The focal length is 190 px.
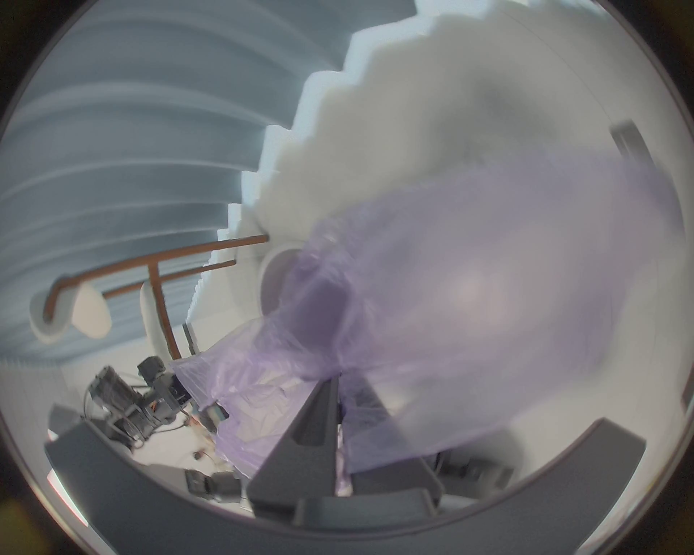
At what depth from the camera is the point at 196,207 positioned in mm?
600

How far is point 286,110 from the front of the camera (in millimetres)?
379

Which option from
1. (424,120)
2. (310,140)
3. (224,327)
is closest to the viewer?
(424,120)

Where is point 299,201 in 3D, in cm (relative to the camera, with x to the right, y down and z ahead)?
(-13.8, -22.4, 51.9)

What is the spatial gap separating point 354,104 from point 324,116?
9.2 cm

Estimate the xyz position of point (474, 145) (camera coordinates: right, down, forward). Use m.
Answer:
(0.221, -0.228, 0.243)

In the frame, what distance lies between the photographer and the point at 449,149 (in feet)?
0.885

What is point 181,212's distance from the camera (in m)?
0.561

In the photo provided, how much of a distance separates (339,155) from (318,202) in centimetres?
13.2

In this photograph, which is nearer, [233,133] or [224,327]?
[233,133]

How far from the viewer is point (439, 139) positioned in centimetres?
27.4

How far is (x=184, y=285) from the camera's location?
4.002ft

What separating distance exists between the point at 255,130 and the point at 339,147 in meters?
0.298

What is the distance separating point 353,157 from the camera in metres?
0.386

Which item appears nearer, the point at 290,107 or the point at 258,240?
the point at 290,107

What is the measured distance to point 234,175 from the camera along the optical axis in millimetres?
562

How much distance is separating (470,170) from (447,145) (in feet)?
0.207

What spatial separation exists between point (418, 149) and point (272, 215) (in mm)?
498

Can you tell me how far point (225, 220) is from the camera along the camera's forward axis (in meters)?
0.741

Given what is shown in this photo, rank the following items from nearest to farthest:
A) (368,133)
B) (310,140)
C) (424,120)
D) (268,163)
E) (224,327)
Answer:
1. (424,120)
2. (368,133)
3. (310,140)
4. (268,163)
5. (224,327)

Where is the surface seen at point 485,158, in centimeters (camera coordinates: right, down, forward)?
(23.6, -20.2, 23.8)

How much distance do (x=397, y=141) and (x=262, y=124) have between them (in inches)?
17.12
